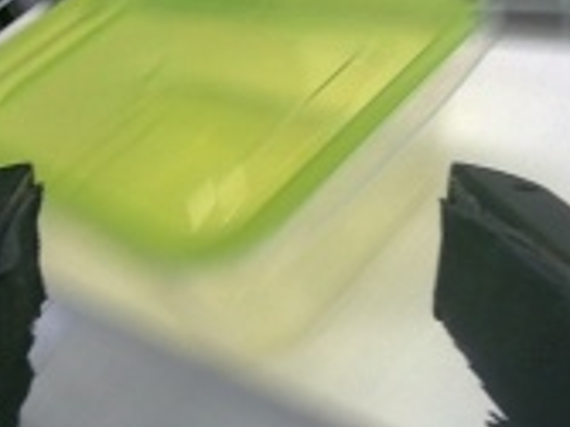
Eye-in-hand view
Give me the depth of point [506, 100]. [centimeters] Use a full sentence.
In camera coordinates, point [506, 100] has a depth of 52.6 centimeters.
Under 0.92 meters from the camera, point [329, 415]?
Yes
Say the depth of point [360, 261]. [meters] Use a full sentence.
The z-distance from the camera to point [360, 261] is 0.452 meters.
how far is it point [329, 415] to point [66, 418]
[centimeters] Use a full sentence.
The vector from point [329, 415] to point [66, 418] has a length of 15.3 centimeters.
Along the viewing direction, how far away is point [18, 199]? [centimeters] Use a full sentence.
The z-distance from the camera to point [18, 199] is 9.5 centimeters.
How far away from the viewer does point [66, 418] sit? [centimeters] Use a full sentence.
The distance from the camera to point [66, 418] is 42.2 centimeters.
